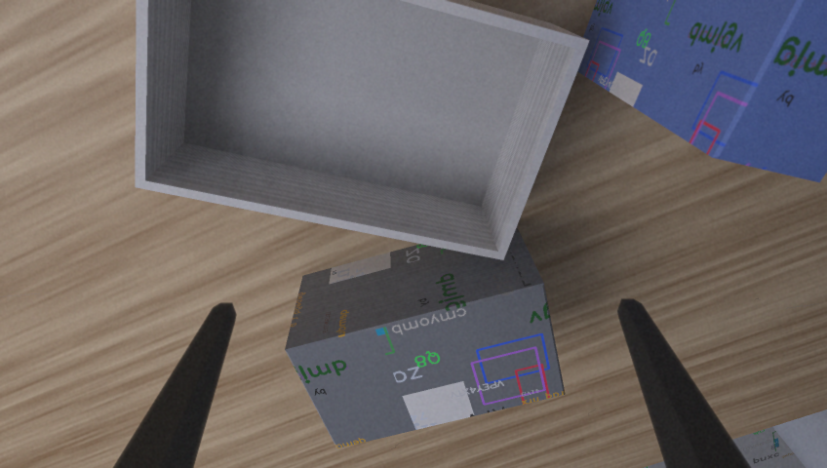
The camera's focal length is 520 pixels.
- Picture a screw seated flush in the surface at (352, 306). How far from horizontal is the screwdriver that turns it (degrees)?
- 0 degrees
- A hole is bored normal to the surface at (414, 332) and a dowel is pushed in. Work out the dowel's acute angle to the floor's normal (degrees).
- 0 degrees
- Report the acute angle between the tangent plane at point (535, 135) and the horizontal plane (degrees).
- 90 degrees
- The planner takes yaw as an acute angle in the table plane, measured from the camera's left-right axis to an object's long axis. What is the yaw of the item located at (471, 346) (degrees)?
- 16 degrees
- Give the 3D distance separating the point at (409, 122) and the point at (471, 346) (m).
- 0.09 m
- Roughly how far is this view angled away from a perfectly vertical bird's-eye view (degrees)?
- 29 degrees
